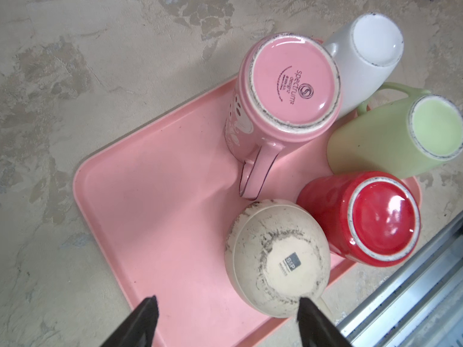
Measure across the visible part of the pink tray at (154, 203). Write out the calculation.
Physical size ≈ 27.2 cm
Edges: (147, 125), (259, 341)
Size in pixels = sqrt((259 - 147)^2 + (341 - 125)^2) = 243 px
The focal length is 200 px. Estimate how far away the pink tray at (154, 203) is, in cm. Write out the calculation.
Depth = focal length * physical size / size in pixels = 200 * 27.2 / 243 = 22.4 cm
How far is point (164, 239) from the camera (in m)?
0.241
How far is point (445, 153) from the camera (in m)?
0.174
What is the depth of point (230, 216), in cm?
25.2
